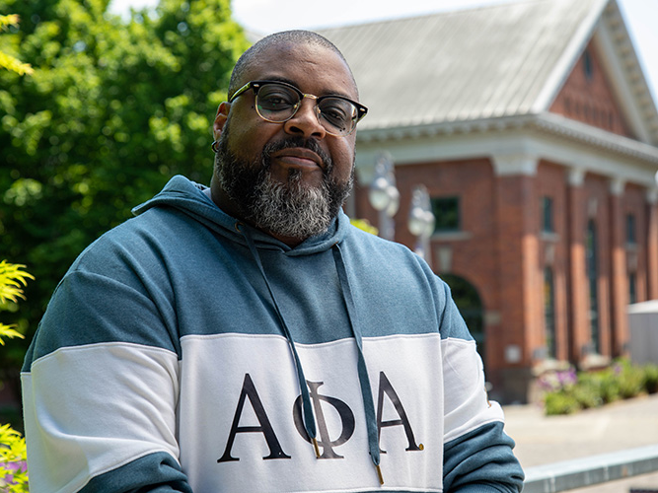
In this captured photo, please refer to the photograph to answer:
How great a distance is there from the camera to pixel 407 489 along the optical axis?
2.31 metres

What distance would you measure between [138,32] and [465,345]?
68.3ft

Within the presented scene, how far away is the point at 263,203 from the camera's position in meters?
2.35

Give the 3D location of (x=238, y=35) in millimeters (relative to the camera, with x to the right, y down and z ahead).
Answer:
(-2107, -4891, 22224)

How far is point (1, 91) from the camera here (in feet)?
70.9

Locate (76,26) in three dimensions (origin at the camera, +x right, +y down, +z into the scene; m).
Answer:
(-6.28, -5.48, 23.80)

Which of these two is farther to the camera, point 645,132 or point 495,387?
point 645,132

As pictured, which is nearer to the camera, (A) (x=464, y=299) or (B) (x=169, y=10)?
(B) (x=169, y=10)

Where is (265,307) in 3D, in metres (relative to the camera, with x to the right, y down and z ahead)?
(-0.15, 0.14, 2.26)

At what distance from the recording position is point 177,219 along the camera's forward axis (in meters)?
2.36

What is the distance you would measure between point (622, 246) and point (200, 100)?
18692 millimetres

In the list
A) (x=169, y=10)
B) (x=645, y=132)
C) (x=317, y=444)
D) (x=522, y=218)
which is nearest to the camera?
(x=317, y=444)

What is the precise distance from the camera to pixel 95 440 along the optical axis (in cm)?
196

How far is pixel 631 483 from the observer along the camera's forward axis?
1224 centimetres

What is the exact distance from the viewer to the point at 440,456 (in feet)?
7.84

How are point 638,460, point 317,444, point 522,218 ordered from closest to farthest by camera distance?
1. point 317,444
2. point 638,460
3. point 522,218

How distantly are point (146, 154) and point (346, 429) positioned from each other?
19400mm

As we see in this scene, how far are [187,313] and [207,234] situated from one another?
26 cm

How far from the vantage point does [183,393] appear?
211cm

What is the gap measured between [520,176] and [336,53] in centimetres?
2532

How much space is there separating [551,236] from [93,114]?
14.2 metres

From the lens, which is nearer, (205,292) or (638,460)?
(205,292)

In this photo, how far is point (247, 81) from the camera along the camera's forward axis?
2.40m
